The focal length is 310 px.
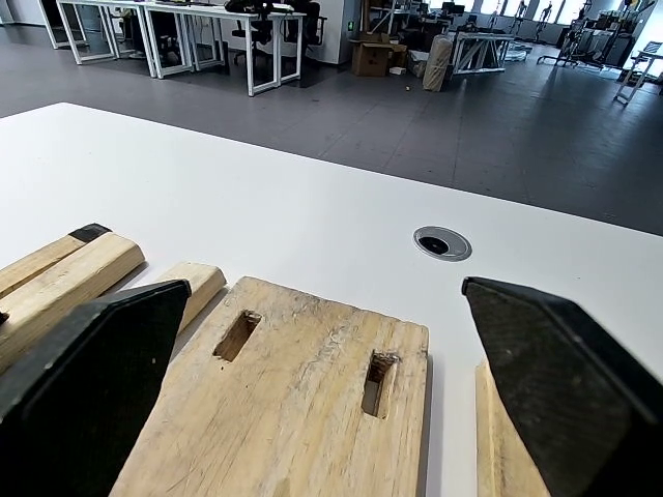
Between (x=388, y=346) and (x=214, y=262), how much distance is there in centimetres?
17.0

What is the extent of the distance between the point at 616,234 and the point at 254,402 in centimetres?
43.8

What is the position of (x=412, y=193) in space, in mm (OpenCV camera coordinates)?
(108, -96, 406)

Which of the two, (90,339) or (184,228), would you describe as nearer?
(90,339)

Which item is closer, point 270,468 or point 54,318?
point 270,468

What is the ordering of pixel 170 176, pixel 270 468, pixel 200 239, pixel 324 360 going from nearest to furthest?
pixel 270 468
pixel 324 360
pixel 200 239
pixel 170 176

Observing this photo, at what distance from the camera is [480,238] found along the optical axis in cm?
33.7

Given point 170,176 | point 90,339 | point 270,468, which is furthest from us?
point 170,176

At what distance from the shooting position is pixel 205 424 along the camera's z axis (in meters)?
0.15

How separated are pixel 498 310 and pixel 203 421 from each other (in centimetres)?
14.0

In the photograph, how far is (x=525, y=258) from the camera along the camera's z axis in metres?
0.32

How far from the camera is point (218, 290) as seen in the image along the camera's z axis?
242 millimetres

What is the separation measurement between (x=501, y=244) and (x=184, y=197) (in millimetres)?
349

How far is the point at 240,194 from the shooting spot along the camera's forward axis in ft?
1.22

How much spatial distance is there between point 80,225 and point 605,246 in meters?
0.54

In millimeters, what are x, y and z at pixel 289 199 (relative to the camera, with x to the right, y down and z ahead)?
(-47, -80, 368)

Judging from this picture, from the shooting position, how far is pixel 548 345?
0.06 meters

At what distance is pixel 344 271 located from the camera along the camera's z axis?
0.28m

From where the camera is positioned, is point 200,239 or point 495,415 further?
point 200,239

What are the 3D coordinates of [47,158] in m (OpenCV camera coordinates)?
(-0.361, -0.139, 0.400)

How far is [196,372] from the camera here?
0.17 m

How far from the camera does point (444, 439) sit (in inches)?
7.04

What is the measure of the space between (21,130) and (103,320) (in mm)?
610
